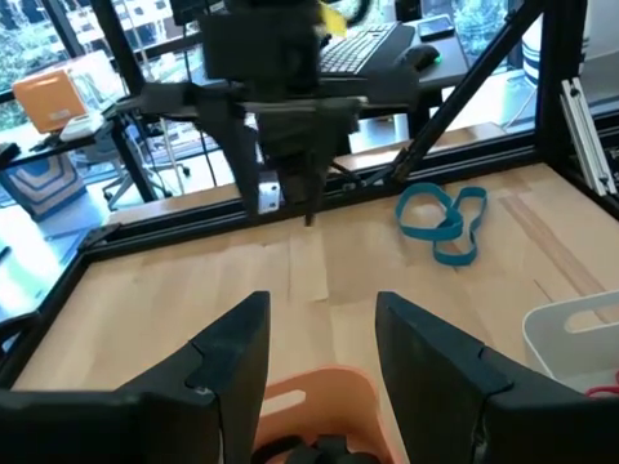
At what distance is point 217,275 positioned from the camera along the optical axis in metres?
0.56

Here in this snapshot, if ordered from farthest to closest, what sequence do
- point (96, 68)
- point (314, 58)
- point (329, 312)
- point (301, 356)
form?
1. point (96, 68)
2. point (329, 312)
3. point (301, 356)
4. point (314, 58)

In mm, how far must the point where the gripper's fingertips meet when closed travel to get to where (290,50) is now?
165

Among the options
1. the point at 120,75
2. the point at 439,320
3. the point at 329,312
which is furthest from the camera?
the point at 120,75

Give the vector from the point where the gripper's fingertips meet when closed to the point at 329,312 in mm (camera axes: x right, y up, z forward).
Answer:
(16, -67, 343)

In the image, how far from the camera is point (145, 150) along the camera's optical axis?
239.3 cm

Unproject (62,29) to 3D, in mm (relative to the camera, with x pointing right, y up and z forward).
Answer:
(-1777, 1462, 2904)

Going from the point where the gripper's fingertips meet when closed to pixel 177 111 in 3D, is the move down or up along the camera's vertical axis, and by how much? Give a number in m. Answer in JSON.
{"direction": "up", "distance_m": 0.100}

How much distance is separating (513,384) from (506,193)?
1.804 ft

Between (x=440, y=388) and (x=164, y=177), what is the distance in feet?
9.16

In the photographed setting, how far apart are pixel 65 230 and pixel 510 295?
10.309ft

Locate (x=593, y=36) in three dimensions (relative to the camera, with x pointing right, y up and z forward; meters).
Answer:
(1.941, 1.337, 2.943)

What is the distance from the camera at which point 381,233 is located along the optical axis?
547 mm

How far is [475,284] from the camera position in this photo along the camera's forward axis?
439 millimetres

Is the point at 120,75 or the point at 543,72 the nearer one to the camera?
the point at 543,72

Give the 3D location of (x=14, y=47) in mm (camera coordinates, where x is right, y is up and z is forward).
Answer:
(-2122, 1334, 2885)

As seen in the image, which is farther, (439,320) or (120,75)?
(120,75)

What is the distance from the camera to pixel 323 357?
40.4 cm

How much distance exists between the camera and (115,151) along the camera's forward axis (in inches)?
83.25

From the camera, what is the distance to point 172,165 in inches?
106.17

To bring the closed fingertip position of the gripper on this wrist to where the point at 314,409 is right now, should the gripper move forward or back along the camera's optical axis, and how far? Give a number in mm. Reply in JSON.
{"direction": "forward", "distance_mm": 193}

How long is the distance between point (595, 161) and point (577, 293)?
207 mm

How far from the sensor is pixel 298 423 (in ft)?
1.00

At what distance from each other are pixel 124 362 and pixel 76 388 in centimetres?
5.5

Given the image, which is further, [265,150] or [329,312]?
[329,312]

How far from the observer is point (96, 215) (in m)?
2.94

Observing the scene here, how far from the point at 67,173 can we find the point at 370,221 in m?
3.27
